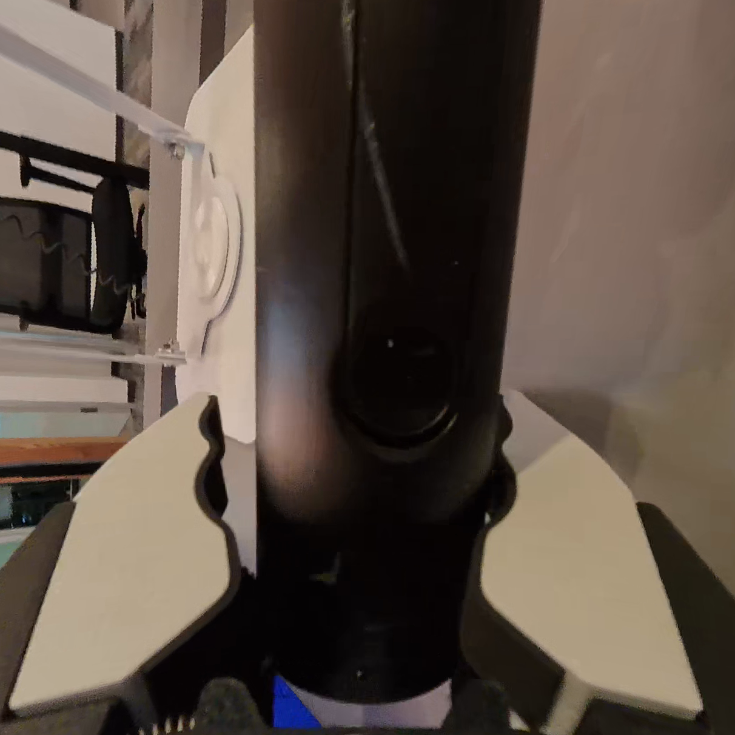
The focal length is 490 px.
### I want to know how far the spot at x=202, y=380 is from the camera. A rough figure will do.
Around 34cm.

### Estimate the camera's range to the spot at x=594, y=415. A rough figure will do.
Approximately 12cm.

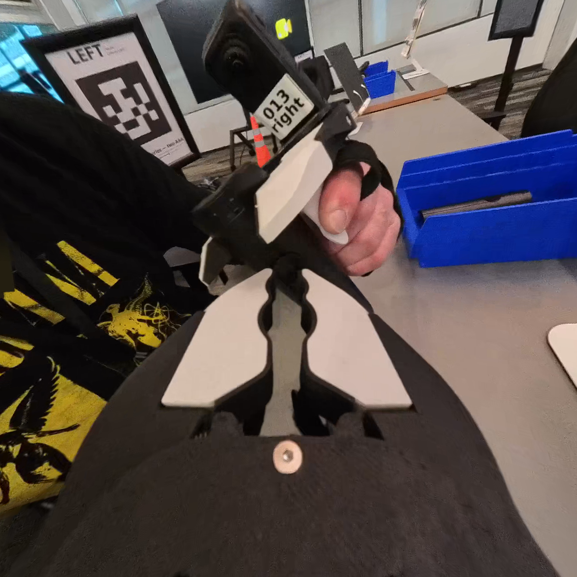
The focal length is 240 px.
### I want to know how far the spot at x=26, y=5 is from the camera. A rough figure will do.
Around 353cm.

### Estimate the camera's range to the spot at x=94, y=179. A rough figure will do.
Approximately 32cm.

